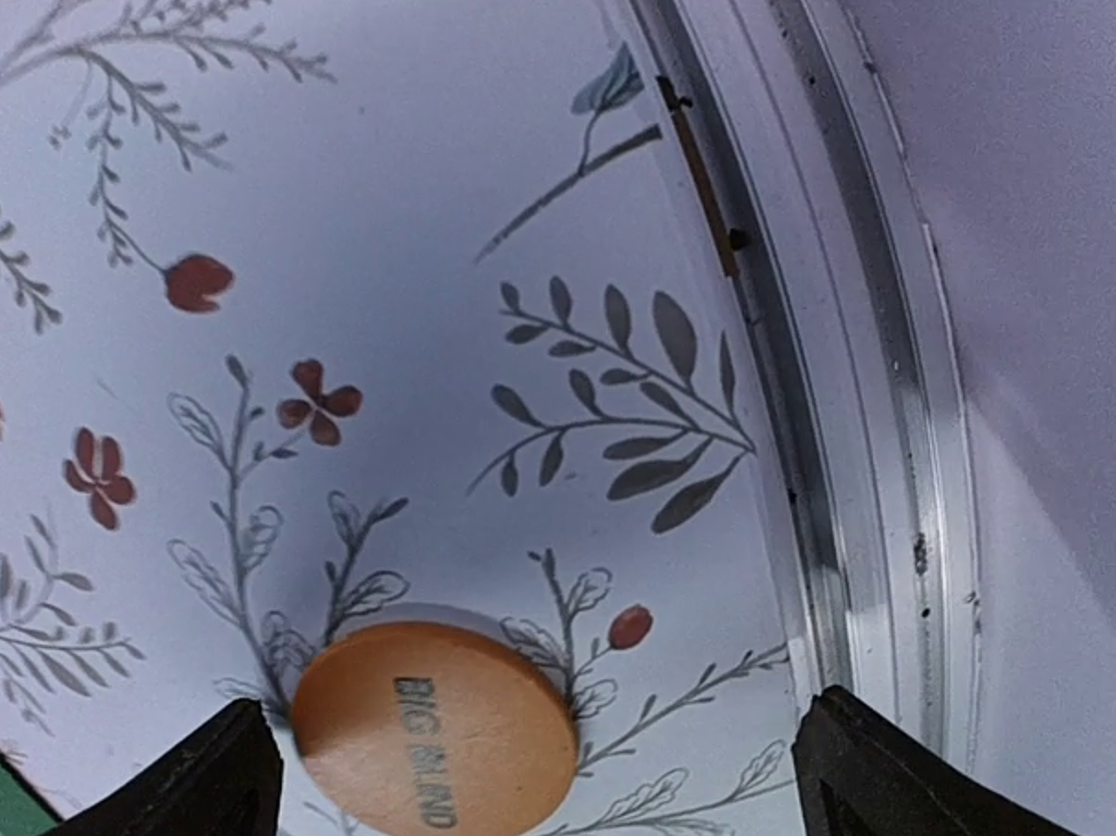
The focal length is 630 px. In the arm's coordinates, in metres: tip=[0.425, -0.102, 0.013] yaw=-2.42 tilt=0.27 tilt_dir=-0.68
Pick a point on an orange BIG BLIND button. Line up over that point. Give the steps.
Orange BIG BLIND button: at (430, 731)
Spot straight below the gripper: (538, 737)
Gap right in the image ~ -0.017 m
Gap up in the image ~ 0.002 m
Image right, in the arm's axes = (cos(yaw), sin(yaw)) = (cos(-2.42), sin(-2.42)) = (-0.751, -0.661)
Image up, in the arm's axes = (-sin(yaw), cos(yaw)) = (0.661, -0.751)
Move = gap right * image right + gap up * image up = -0.017 * (-0.751, -0.661) + 0.002 * (0.661, -0.751) = (0.014, 0.010) m
New position = tip + move = (0.425, -0.102) + (0.014, 0.010) = (0.439, -0.092) m
Length of the move = sqrt(0.014**2 + 0.010**2) = 0.017 m
Already lined up (within 0.02 m)? 0.017 < 0.02, so yes
